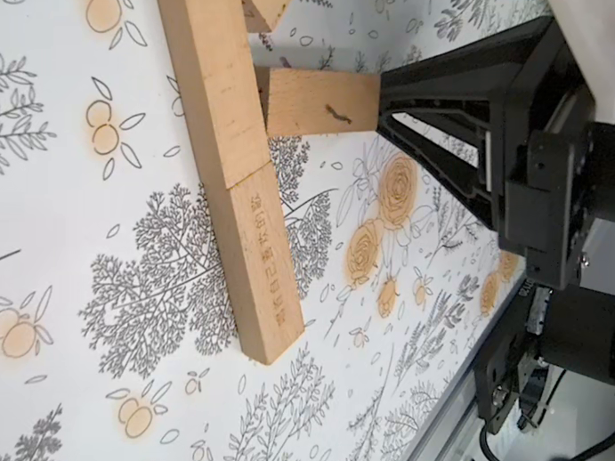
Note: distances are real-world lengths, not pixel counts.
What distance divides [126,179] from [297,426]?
0.154 metres

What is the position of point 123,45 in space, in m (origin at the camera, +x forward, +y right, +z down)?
(0.179, -0.058, -0.055)

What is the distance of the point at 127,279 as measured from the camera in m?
0.199

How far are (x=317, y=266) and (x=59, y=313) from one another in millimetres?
131

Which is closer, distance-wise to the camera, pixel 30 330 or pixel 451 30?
pixel 30 330

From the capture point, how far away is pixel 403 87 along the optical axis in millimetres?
266

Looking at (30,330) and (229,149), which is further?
(229,149)

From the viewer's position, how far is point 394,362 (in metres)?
0.361

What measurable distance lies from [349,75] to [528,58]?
0.069 metres

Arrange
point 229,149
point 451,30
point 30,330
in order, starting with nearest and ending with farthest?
1. point 30,330
2. point 229,149
3. point 451,30

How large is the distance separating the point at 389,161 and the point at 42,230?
0.635ft

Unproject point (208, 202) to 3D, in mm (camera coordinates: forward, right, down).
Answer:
(220, -37, -11)

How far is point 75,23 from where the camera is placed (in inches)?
6.46

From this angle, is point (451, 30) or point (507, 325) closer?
point (451, 30)

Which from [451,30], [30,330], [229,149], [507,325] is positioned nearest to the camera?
[30,330]

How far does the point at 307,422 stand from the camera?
301 millimetres

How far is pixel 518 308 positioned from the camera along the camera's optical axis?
493 millimetres

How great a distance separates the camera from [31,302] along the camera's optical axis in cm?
17.2

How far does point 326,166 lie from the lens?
275 millimetres

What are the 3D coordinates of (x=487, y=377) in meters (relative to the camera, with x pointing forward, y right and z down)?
(0.456, 0.122, 0.092)

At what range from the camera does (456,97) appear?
0.252 m

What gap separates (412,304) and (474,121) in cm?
13.5

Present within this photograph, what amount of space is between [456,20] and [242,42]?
0.190 m
